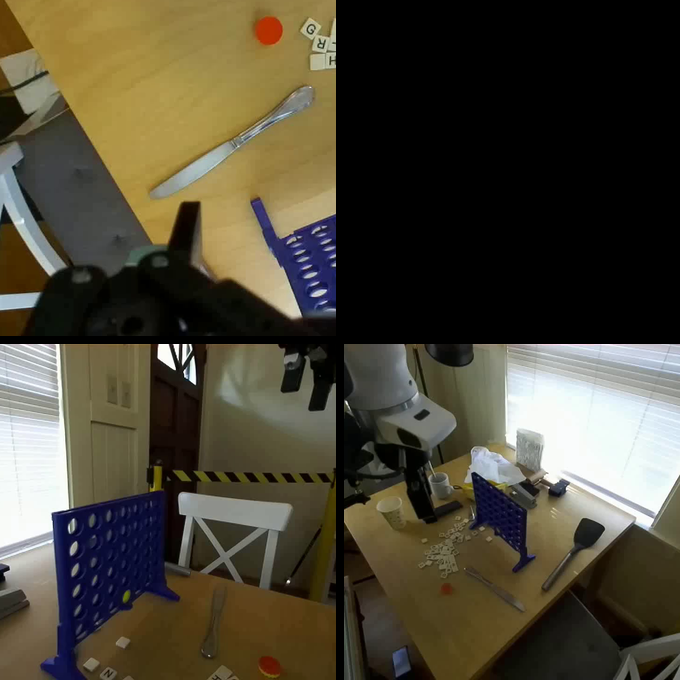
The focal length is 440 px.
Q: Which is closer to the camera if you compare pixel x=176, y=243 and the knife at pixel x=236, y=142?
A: Pixel x=176, y=243.
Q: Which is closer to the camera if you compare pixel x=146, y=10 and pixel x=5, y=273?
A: Pixel x=146, y=10.
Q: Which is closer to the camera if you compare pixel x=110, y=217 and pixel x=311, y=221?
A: Pixel x=311, y=221.
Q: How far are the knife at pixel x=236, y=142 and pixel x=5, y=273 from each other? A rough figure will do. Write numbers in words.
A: One thousand four hundred one millimetres.
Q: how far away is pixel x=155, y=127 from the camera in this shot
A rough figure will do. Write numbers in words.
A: Five hundred fifty-five millimetres.
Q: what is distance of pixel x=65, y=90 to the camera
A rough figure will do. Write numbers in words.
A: Five hundred forty-one millimetres.
